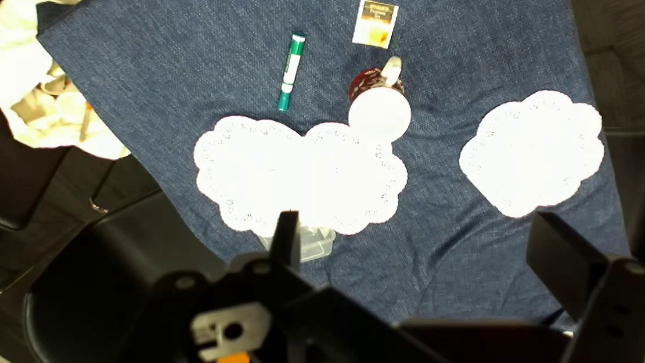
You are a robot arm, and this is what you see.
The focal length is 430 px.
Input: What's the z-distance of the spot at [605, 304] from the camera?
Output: 92 mm.
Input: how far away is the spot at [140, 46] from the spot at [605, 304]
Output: 721 mm.
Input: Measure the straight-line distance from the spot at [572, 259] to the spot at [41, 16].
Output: 812 mm.
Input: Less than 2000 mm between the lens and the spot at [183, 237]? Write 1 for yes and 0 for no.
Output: 1
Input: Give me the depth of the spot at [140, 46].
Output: 676 mm.
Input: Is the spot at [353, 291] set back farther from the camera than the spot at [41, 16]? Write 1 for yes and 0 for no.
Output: 1
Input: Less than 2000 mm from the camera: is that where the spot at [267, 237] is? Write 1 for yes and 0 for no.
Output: 1
